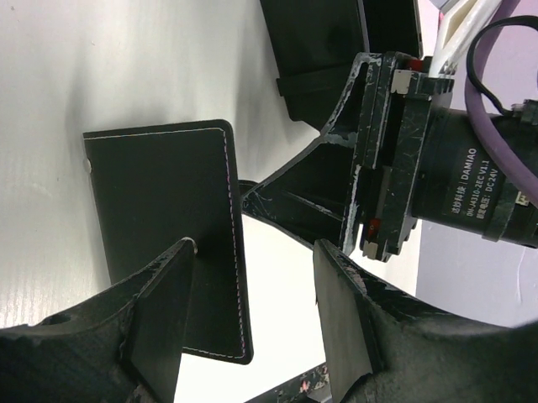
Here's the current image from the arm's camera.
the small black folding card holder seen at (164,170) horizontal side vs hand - Left
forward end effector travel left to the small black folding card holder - 2.6 cm
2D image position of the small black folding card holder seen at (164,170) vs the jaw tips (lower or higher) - Higher
